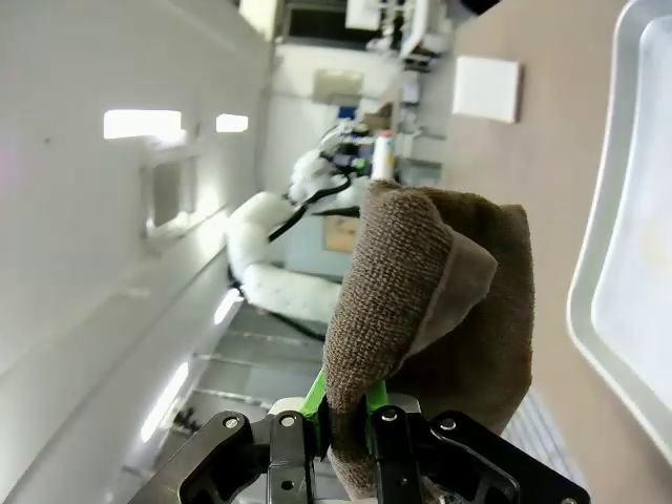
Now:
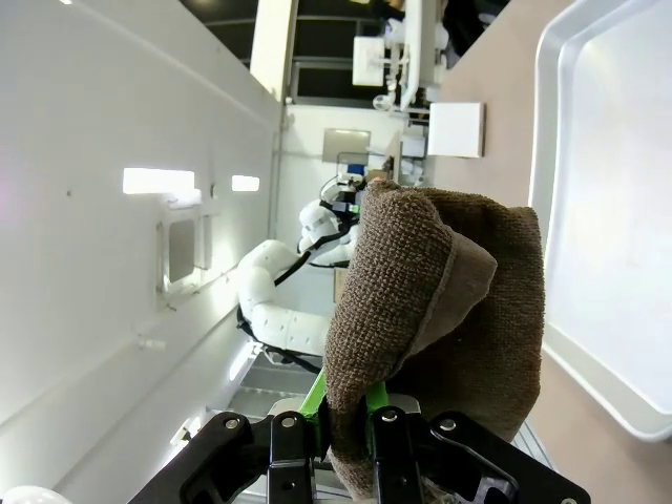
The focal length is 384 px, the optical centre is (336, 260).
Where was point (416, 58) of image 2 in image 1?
[423, 6]
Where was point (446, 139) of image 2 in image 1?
[474, 98]
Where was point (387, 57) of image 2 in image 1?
[384, 2]
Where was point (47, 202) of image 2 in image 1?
[25, 153]
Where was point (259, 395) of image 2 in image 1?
[247, 339]
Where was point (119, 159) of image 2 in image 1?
[101, 101]
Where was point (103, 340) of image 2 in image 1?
[86, 293]
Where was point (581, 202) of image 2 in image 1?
[657, 211]
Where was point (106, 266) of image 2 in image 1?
[88, 215]
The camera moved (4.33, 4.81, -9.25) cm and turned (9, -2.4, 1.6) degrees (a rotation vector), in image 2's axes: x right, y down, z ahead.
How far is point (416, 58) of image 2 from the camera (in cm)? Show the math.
Same point in image 1: (423, 6)
Lens distortion: too large to triangulate
Estimated depth: about 172.5 cm
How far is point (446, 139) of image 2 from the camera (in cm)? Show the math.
Same point in image 1: (474, 98)
Lens distortion: too large to triangulate
Estimated depth: about 71.5 cm
